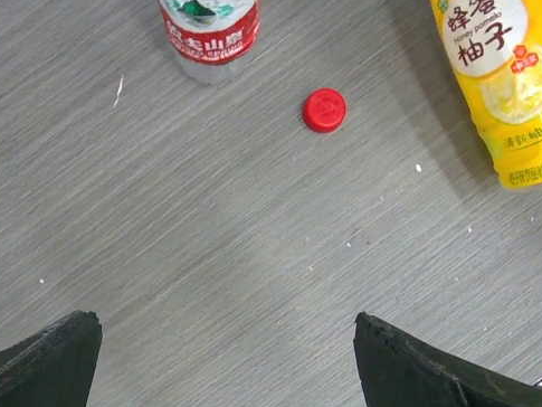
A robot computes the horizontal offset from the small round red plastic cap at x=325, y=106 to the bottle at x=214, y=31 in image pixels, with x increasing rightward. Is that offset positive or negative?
negative
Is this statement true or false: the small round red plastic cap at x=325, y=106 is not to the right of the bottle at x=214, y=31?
false
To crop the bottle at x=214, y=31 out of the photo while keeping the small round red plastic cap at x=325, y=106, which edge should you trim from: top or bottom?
top
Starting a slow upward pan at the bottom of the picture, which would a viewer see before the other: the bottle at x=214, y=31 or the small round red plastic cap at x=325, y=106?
the small round red plastic cap
